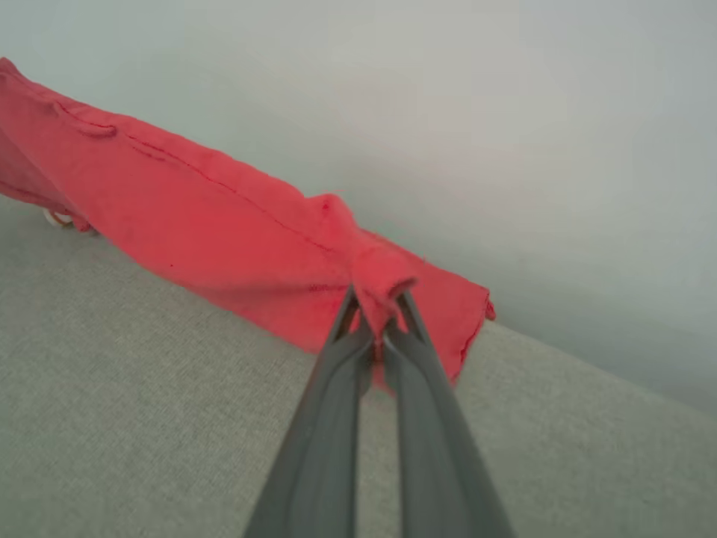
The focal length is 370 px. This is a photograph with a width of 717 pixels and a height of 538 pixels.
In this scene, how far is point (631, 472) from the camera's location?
7.38 inches

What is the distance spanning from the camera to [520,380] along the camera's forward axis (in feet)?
0.746

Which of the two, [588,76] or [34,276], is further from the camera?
[34,276]

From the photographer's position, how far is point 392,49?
0.284 metres

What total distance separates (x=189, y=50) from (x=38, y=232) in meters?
0.238

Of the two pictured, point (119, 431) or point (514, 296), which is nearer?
point (119, 431)

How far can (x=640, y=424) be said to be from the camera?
0.680ft

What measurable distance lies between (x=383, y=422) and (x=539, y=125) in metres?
0.238

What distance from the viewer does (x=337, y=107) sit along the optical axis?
0.348 metres

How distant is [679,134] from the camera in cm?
22.6

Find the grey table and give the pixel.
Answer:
(85,419)

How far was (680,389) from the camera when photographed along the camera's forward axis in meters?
0.363

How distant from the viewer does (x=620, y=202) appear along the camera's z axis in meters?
0.274

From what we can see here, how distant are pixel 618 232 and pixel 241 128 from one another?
405mm

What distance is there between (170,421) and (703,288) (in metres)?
0.405

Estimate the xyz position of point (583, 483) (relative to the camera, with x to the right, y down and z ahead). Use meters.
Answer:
(0.118, 0.113, 0.184)

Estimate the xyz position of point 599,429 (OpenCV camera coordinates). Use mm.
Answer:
(140, 93, 205)
